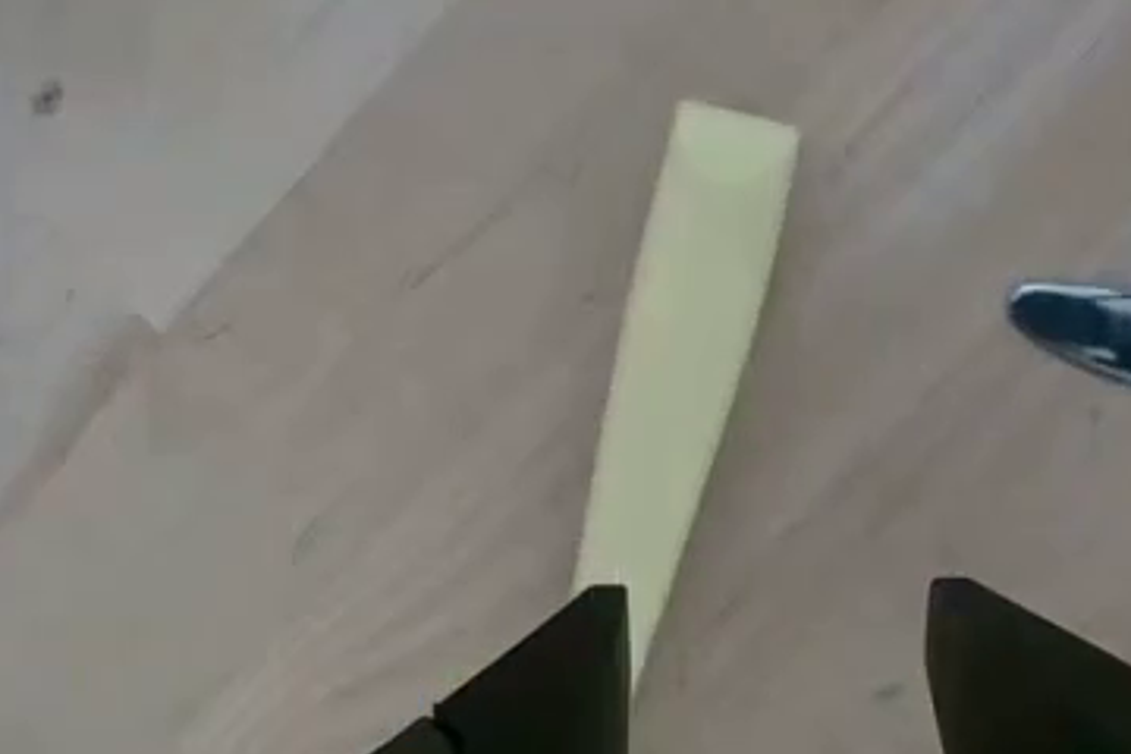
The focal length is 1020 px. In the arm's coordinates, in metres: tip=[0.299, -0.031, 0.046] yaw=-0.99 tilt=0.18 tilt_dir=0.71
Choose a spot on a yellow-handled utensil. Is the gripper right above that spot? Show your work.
Yellow-handled utensil: pixel (683, 359)
Going straight down, the gripper lands at: (751, 512)
Error right in the picture ≈ -0.009 m
Error up in the picture ≈ 0.024 m
Picture right, in the arm's axes = (cos(yaw), sin(yaw)) = (cos(-0.99), sin(-0.99)) = (0.549, -0.836)
Picture up, in the arm's axes = (-sin(yaw), cos(yaw)) = (0.836, 0.549)
Move = error right · picture right + error up · picture up = -0.009 · (0.549, -0.836) + 0.024 · (0.836, 0.549) = (0.015, 0.021) m
Goal = tip + move = (0.299, -0.031) + (0.015, 0.021) = (0.314, -0.010) m
Distance to move = √(0.015² + 0.021²) = 0.026 m
Lined up (within 0.02 m)? 0.026 ≥ 0.02, so no
